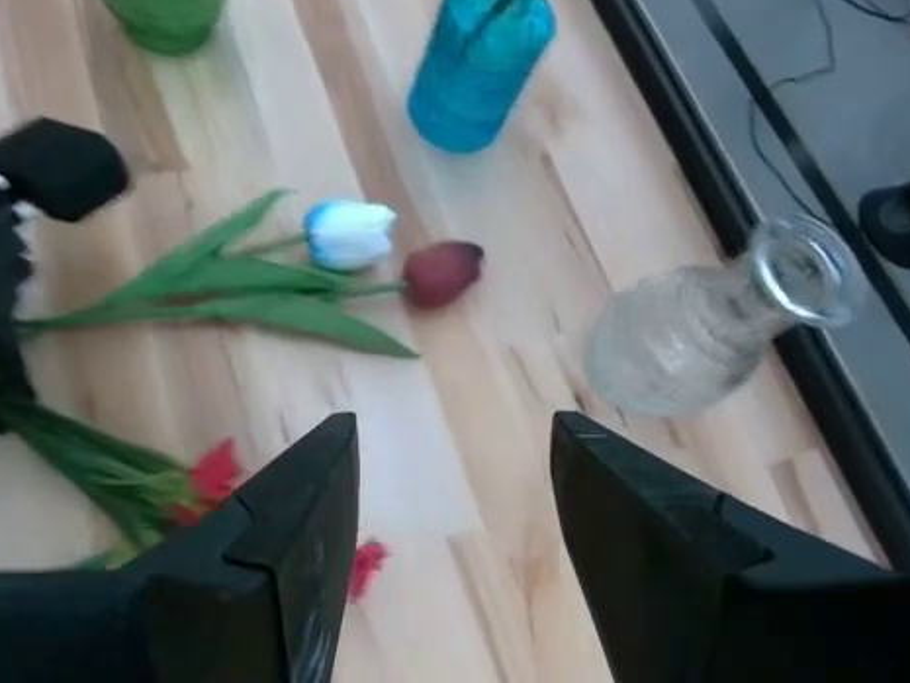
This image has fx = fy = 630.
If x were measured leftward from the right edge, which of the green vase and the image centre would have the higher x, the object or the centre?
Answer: the object
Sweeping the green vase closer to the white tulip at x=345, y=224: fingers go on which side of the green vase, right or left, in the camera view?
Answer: left
